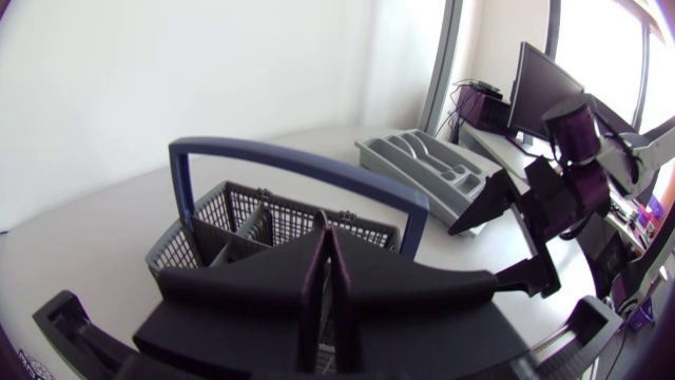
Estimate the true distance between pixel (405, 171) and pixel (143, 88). Around 64.5 cm.
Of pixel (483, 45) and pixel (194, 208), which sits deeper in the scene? pixel (483, 45)
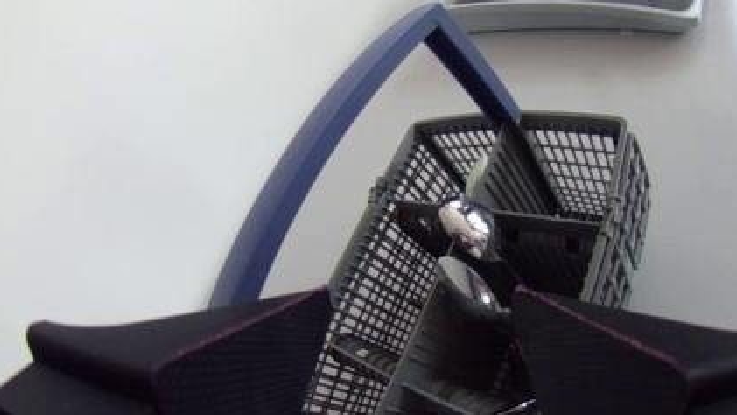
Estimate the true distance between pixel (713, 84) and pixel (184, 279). Around 72.5 cm.
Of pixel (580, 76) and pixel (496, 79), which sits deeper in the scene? pixel (580, 76)
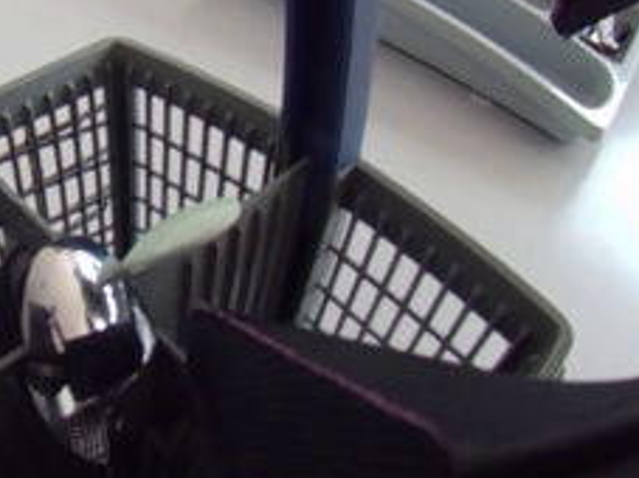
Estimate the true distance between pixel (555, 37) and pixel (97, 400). Around 40.4 cm.
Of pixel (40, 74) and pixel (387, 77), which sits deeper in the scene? pixel (387, 77)
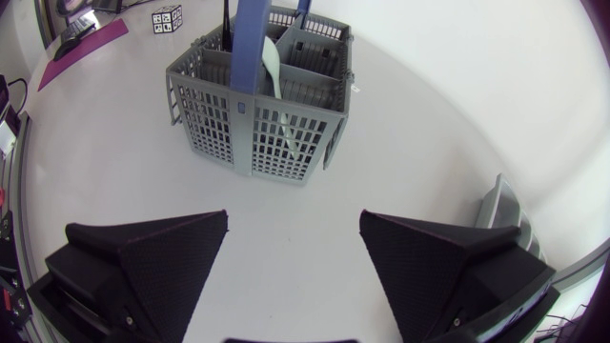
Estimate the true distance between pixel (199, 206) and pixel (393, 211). Around 22.7 cm.
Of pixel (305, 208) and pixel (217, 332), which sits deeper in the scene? pixel (305, 208)
